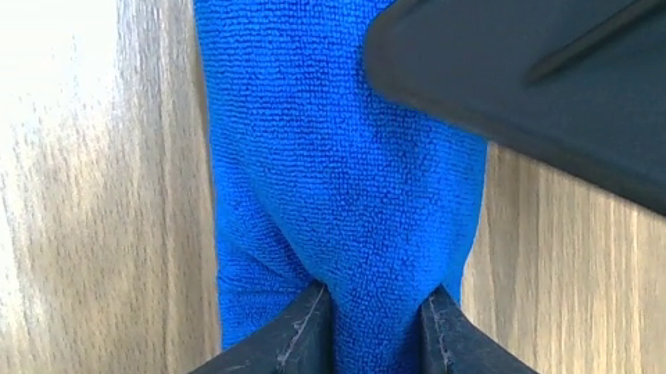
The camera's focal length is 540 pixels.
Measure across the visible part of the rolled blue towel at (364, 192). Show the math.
Actual size ≈ 6.8 cm
Endpoints: (214, 192), (482, 192)
Size in the image = 482 - 214 = 268 px
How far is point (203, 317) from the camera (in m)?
0.16
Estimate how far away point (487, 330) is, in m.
0.21
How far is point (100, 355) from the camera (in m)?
0.15
